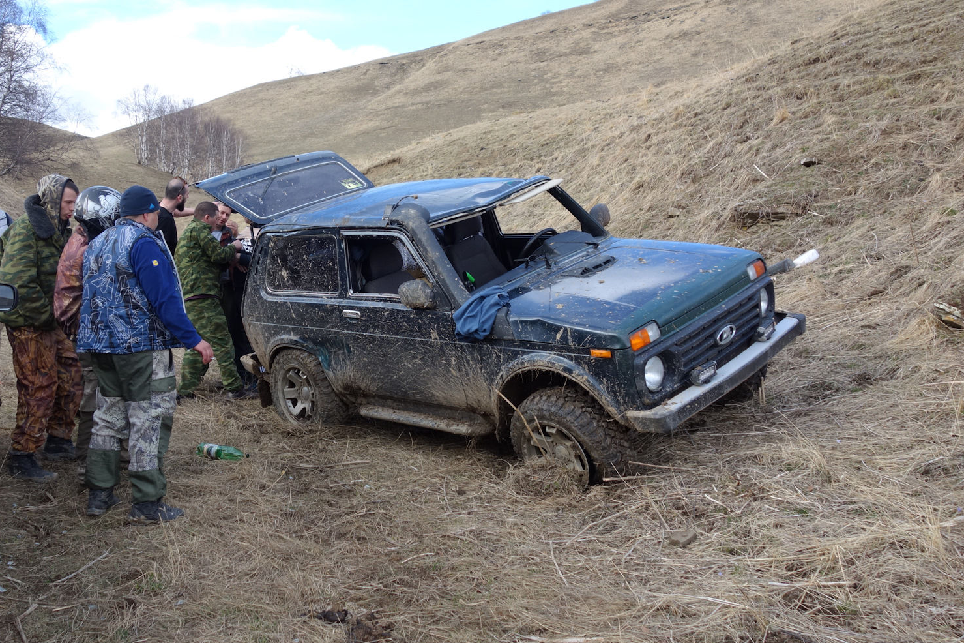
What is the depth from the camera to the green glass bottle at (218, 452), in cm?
564.5
